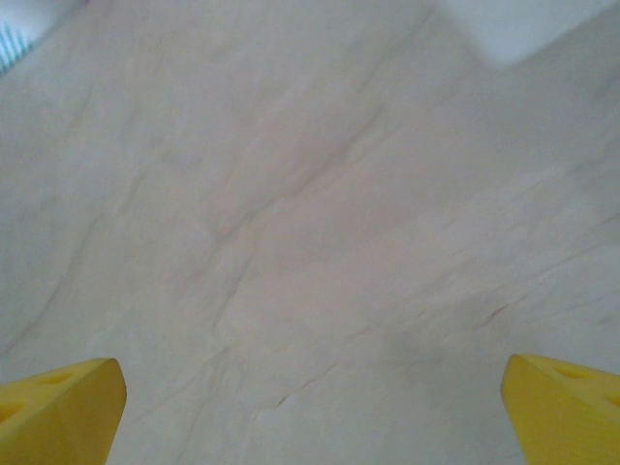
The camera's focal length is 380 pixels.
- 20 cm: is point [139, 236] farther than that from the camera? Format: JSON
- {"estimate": true}
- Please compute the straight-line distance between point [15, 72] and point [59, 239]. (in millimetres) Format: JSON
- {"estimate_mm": 258}
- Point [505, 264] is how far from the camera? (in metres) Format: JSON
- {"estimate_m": 0.209}
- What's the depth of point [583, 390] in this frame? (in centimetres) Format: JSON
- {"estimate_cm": 7.0}
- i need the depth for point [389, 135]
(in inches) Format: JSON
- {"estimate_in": 9.9}
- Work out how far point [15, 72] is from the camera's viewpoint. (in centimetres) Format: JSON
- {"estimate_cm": 46.8}
